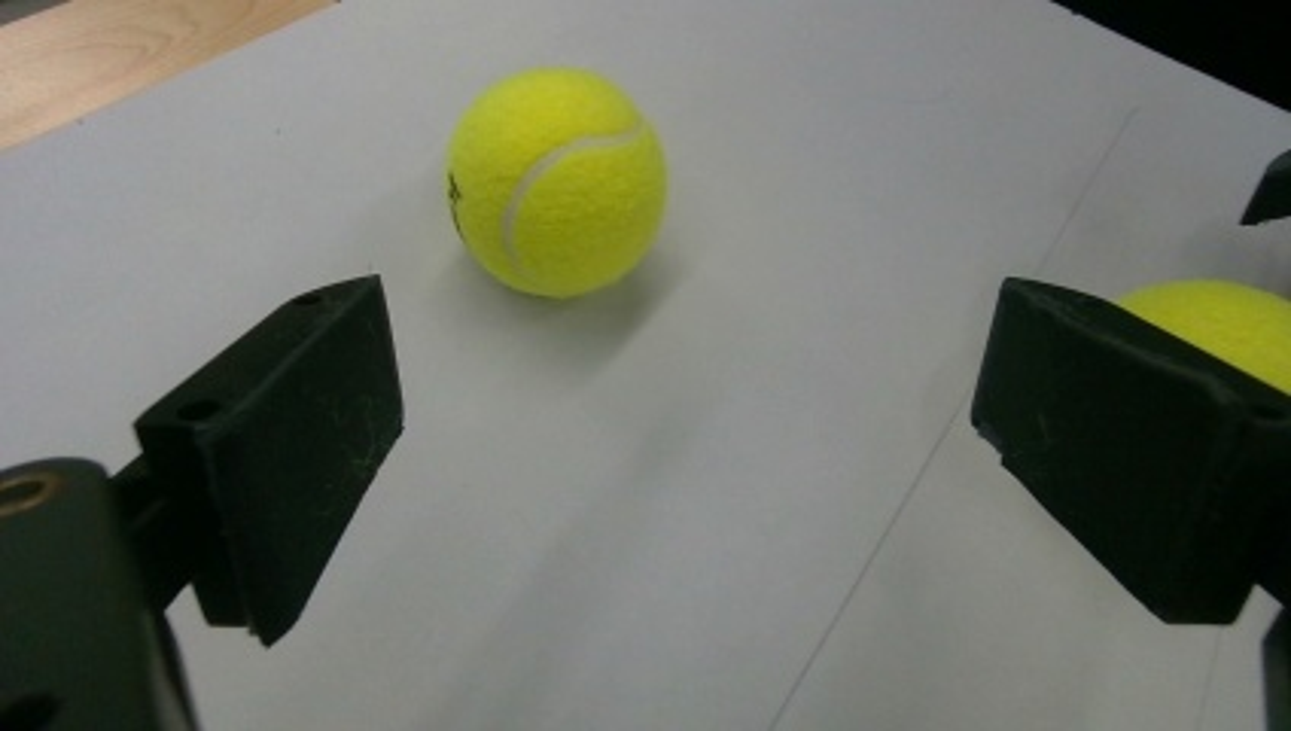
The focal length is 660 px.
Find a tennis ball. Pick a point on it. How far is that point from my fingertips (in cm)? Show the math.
Where the fingertips would meet: pixel (674, 337), depth ≈ 10.8 cm
Tennis ball: pixel (558, 172), depth ≈ 17.0 cm
Ahead = object depth - fingertip depth = 17.0 - 10.8 = 6.2 cm
Right of the fingertips ≈ -2.7 cm
Down from the fingertips ≈ -4.5 cm
Total distance = sqrt(ahead^2 + right^2 + down^2) = sqrt(6.2^2 + (-2.7)^2 + (-4.5)^2) = 8.1 cm
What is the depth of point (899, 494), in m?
0.199
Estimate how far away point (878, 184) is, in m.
0.270
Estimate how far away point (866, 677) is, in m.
0.171
